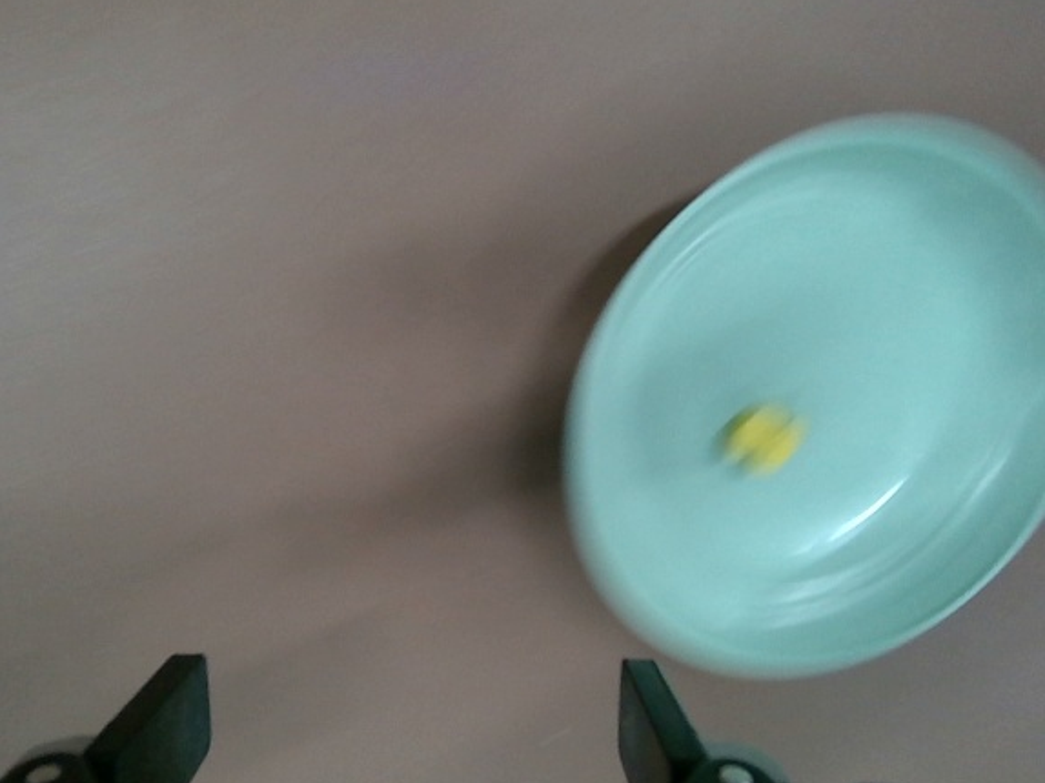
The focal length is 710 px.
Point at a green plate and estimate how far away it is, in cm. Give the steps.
Location: (827, 397)
Endpoints: (803, 133), (803, 676)
Apparent size = 676 - 133 = 543 px
True size ~ 20.3 cm
Depth = focal length * true size / apparent size = 710 * 20.3 / 543 = 26.5 cm
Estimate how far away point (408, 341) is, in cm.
24.2
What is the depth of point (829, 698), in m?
0.313
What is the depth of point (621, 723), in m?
0.145
